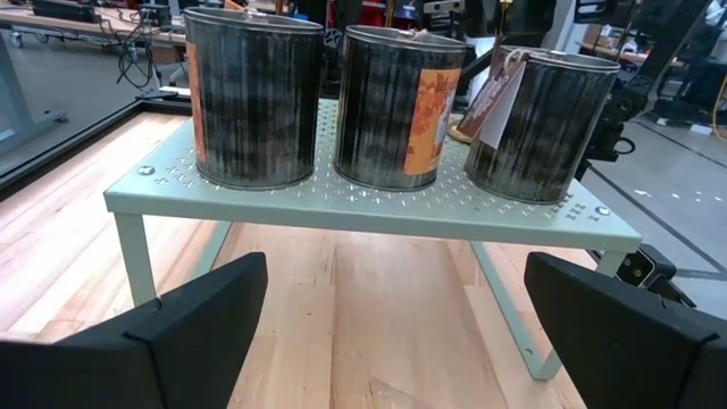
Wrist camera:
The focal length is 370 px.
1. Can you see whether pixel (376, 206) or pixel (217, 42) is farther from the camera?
Pixel (376, 206)
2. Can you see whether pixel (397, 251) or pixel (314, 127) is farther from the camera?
Pixel (397, 251)
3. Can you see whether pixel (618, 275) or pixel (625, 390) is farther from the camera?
Pixel (618, 275)
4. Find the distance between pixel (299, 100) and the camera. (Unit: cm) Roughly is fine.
21 cm
